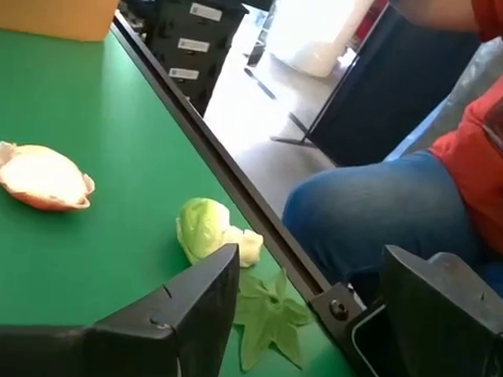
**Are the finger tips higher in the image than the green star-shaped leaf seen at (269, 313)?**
yes

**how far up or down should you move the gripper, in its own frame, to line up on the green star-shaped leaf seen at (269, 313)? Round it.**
down 3 cm

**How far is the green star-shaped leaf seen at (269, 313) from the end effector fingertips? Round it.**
roughly 3 cm

